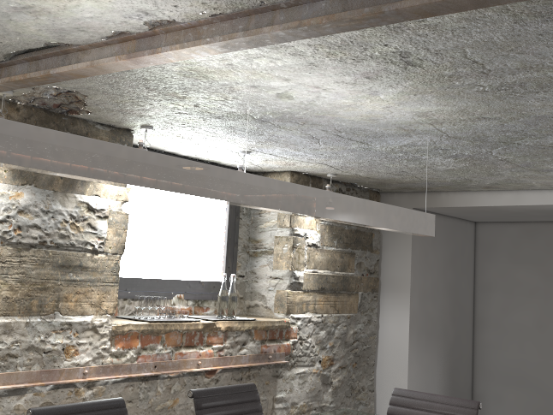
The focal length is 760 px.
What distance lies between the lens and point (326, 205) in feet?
10.1

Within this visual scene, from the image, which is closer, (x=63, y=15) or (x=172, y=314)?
(x=63, y=15)

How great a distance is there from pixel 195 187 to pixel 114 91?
3.48 feet

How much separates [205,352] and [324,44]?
276 cm

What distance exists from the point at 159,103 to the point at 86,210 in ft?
2.79

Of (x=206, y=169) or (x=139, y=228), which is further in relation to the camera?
(x=139, y=228)

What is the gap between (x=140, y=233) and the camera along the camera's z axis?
4.87 metres

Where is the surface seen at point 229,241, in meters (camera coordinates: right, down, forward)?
(-0.34, 0.25, 5.55)

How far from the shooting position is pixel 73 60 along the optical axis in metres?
2.68

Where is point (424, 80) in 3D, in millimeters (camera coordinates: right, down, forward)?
(558, -480, 2888)

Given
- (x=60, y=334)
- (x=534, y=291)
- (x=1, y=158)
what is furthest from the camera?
(x=534, y=291)

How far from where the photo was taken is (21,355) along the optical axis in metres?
3.68

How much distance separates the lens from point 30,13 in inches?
90.6

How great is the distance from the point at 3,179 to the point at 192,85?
1.14 metres

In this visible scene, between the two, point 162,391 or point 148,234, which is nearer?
point 162,391

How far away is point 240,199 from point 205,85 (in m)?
0.70

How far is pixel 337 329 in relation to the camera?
19.8 ft

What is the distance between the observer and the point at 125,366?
13.8ft

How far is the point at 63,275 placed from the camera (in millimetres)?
3894

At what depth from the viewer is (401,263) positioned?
6.52 metres

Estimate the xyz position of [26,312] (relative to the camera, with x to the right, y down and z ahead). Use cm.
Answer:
(-123, 52, 371)

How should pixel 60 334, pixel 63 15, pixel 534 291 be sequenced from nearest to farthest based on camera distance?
pixel 63 15 < pixel 60 334 < pixel 534 291

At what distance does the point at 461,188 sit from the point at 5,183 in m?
3.74
